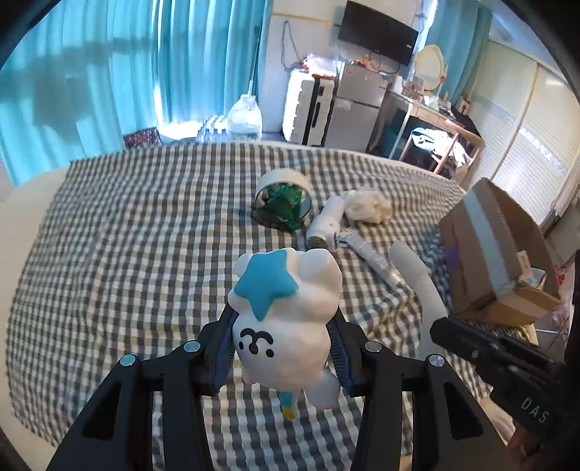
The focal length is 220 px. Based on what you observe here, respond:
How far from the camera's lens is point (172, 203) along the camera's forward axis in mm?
320

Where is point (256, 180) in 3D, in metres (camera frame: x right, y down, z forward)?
(-0.043, -0.117, 0.371)

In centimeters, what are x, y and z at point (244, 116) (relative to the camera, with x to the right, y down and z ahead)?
(-24.3, -86.5, 126.7)

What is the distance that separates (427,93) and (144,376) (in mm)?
2481

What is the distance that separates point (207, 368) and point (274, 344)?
0.027 m

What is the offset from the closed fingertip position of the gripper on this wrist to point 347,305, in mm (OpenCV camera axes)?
(84, 38, 138)

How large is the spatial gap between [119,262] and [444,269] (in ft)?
1.739

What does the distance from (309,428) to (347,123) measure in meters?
1.798

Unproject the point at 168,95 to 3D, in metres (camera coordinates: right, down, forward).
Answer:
(-0.999, -1.351, 1.438)

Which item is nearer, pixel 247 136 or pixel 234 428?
pixel 234 428

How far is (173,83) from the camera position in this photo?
1.361 meters

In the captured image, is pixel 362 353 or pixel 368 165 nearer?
pixel 362 353

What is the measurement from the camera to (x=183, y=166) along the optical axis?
1.185ft

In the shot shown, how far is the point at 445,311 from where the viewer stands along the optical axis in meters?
0.115

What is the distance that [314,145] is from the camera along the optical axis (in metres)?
1.629

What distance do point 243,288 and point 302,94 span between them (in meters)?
1.598

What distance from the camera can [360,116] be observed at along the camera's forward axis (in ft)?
4.690

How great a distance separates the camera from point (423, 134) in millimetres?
1271

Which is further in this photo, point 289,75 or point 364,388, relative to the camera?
point 289,75

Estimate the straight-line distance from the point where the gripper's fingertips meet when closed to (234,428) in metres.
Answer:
0.158

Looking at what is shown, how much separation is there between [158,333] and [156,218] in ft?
0.582

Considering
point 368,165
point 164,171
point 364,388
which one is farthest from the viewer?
point 368,165

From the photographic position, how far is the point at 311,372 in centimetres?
7.8

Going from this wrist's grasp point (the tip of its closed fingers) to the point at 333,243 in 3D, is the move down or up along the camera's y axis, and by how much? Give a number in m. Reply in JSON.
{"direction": "up", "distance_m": 0.041}

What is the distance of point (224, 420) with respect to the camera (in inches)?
6.75

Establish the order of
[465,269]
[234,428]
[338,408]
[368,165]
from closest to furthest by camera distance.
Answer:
[234,428]
[338,408]
[465,269]
[368,165]

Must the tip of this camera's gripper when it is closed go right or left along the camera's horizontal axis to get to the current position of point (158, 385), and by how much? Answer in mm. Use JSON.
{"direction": "left", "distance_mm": 44}
